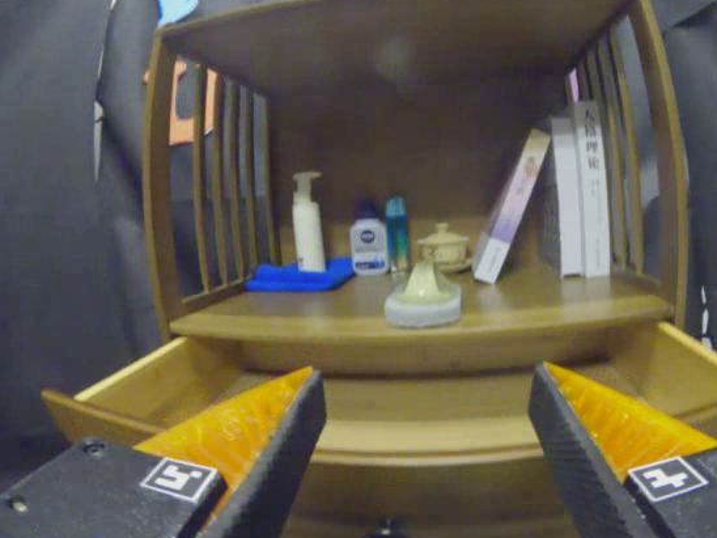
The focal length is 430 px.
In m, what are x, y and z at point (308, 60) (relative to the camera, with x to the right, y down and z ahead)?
(-0.085, -0.340, 0.553)

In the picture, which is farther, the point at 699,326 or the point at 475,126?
the point at 699,326

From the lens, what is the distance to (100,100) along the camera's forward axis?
45.95 inches

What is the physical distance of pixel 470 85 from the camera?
2.166 feet

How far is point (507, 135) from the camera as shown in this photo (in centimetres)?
66.3

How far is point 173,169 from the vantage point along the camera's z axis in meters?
1.157

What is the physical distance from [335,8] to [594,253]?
0.477 m

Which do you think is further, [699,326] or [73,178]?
[73,178]

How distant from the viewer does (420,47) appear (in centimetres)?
51.4

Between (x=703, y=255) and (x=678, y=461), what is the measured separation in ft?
3.611

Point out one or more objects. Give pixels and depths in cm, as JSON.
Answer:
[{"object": "counter", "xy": [418, 321], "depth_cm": 39.8}]

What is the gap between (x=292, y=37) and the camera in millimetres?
464

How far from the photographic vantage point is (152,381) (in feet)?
1.232

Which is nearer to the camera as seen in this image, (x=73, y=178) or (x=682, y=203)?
(x=682, y=203)

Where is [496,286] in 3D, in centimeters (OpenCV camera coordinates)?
(18.0, 2.8, 54.5)

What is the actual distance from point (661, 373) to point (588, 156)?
1.089 feet

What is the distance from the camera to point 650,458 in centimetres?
7.6

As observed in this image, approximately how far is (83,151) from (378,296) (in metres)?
1.120
